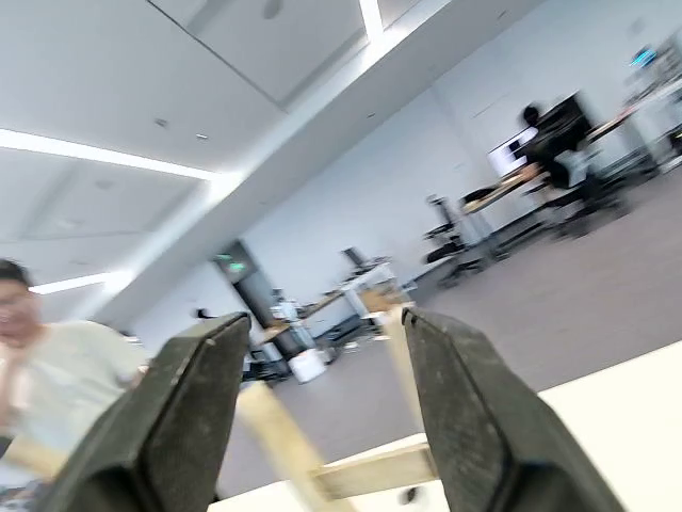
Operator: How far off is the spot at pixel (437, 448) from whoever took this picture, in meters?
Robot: 0.079
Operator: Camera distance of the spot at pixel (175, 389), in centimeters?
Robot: 6.1
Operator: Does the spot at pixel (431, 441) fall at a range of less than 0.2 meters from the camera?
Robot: Yes.
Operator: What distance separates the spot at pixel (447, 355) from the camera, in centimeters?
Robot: 7.1
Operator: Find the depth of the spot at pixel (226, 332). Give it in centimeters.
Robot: 8.2
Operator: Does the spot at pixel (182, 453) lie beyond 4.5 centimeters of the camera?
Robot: Yes.
